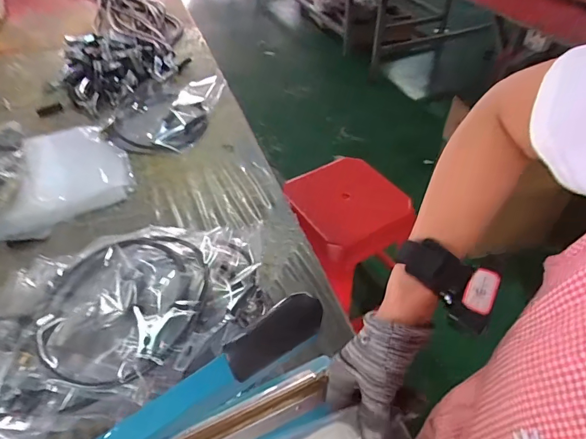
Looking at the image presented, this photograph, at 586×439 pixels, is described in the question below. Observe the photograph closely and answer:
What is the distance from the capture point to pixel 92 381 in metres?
0.514

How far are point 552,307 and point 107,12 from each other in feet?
6.226

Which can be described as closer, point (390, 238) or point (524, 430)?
point (524, 430)

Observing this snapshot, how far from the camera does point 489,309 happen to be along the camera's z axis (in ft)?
1.131

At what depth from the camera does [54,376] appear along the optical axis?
0.510 meters

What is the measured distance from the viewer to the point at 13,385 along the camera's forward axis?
0.523 meters

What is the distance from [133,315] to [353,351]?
34.8cm

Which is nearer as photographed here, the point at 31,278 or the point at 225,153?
the point at 31,278

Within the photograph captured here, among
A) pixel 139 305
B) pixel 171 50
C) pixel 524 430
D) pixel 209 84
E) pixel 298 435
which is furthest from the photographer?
pixel 171 50

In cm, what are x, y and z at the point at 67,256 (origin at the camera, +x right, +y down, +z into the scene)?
(-37.9, 6.3, 69.4)

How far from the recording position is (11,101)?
3.709ft

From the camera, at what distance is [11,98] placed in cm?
114.4

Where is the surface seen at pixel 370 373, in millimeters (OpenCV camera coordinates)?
(64, 127, 339)

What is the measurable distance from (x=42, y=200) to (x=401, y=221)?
0.837 metres

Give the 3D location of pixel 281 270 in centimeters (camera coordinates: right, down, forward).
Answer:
(-1.9, 8.4, 68.4)

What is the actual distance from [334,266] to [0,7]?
63.70 inches

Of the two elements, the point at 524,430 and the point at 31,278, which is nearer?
the point at 524,430

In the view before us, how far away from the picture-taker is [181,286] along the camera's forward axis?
0.619 meters

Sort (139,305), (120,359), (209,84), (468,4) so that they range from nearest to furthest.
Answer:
(120,359), (139,305), (209,84), (468,4)

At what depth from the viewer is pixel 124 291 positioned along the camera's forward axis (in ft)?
1.985

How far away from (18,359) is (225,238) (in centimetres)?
33.3

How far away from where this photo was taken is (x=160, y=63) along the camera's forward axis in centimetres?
118.1

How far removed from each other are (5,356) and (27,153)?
50.9 centimetres
